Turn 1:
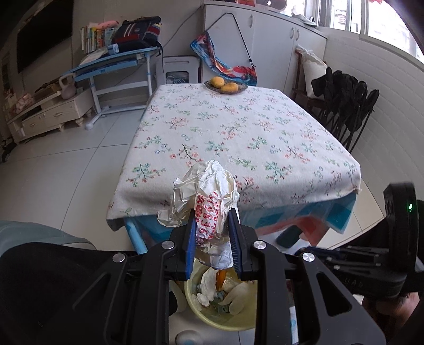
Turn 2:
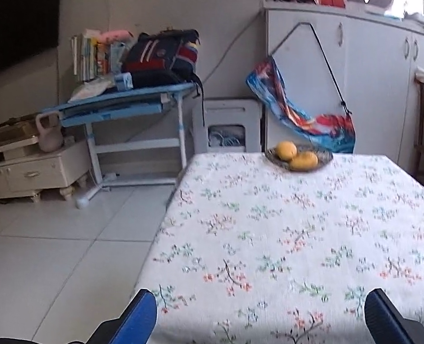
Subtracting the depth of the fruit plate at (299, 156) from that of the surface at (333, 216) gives -17.9 centimeters.
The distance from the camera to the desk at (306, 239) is 34.2 centimeters.
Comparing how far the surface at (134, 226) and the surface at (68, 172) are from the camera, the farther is the surface at (68, 172).
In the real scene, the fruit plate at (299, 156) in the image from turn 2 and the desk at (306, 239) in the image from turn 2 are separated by 26.7 centimeters, point to point.
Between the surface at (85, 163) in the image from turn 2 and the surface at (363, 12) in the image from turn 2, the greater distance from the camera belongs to the surface at (85, 163) in the image from turn 2.
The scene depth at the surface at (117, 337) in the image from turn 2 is 7.5 centimeters.
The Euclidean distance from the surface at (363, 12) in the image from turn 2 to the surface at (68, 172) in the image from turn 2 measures 186.4 centimeters.
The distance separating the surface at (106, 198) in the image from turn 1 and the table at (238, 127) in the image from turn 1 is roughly 71.2 centimeters.
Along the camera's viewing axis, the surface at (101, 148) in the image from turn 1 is 95.0 centimeters out.
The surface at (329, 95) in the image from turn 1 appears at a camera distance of 87.9 centimeters.
